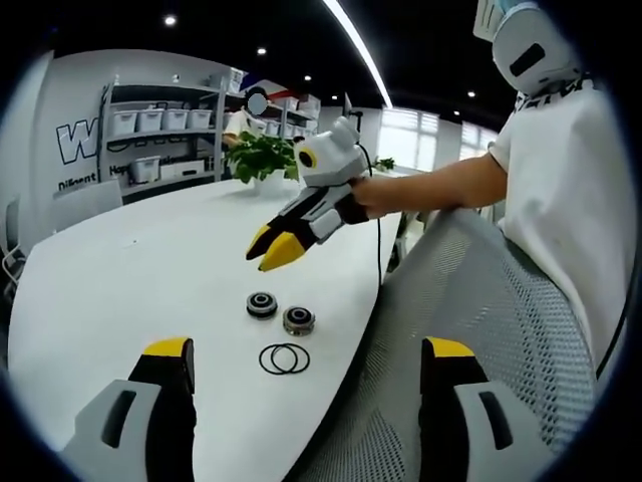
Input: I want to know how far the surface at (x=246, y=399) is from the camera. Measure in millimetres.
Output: 164 mm
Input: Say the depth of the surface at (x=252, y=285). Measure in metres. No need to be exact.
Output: 0.34 m
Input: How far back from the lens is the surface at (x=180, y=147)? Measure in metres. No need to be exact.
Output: 2.23 m
